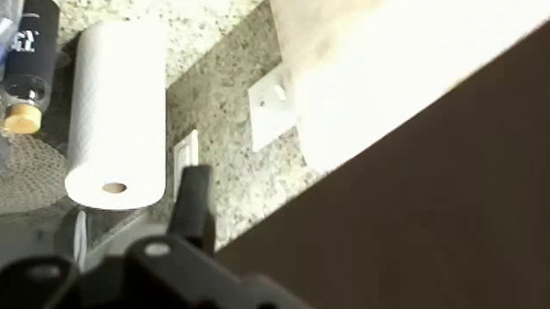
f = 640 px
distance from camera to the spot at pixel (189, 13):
43.0 in
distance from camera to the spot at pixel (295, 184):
34.8 in
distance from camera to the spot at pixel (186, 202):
5.3 in
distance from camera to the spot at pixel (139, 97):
41.2 in
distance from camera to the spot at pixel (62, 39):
44.1 in
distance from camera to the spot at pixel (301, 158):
35.0 in
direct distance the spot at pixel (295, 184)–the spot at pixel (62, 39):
20.8 in
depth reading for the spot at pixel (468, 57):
26.2 in
